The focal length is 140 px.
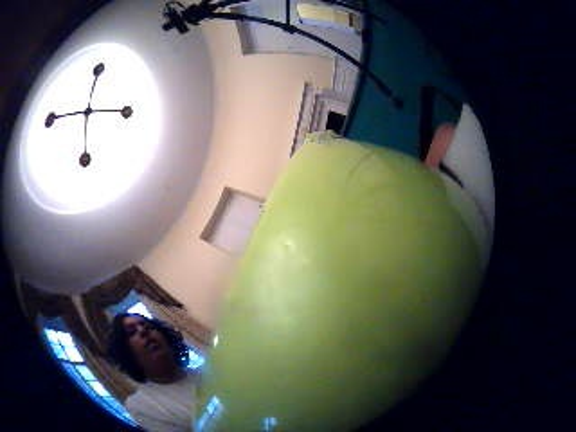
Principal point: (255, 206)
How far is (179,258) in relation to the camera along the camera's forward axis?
293.1 centimetres

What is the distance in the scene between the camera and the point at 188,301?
2250mm

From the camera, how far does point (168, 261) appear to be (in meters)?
2.806

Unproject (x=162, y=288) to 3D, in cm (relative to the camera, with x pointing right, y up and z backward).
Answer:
(-186.9, -167.1, -221.3)

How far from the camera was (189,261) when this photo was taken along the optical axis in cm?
291.4

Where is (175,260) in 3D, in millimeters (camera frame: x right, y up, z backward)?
(-1883, -1267, -2877)

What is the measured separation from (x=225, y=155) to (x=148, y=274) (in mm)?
3611

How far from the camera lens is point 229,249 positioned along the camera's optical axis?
3.299 metres

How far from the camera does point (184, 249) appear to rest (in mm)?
3127

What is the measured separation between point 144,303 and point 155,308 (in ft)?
0.946

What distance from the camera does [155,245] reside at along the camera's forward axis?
10.067 ft

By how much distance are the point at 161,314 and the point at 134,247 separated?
1743mm

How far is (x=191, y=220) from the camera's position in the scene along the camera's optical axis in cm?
377.1

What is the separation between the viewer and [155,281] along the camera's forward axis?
2.361 m

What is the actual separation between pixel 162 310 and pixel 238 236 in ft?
7.720

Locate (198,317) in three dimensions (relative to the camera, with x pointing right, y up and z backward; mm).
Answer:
(-1066, -2107, -2057)
